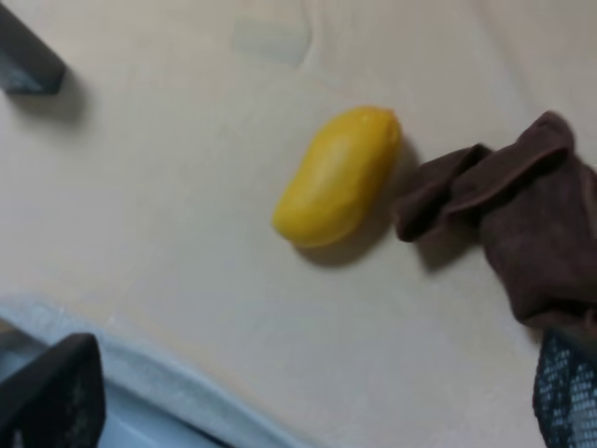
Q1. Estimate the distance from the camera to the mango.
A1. 39.3cm

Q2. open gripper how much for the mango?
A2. 6.1cm

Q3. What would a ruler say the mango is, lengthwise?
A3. 11.6cm

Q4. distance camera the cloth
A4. 36.0cm

